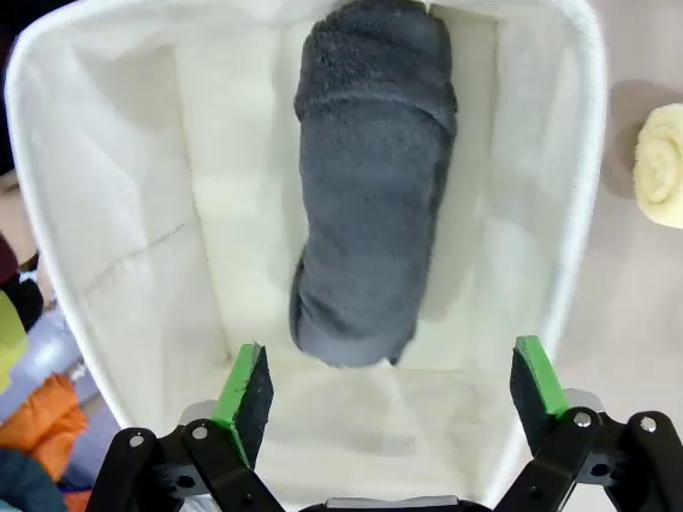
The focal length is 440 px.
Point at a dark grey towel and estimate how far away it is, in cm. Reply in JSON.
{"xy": [373, 162], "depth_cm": 19.2}
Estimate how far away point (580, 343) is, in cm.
32.1
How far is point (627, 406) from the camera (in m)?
0.352
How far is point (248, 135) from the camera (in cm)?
26.0
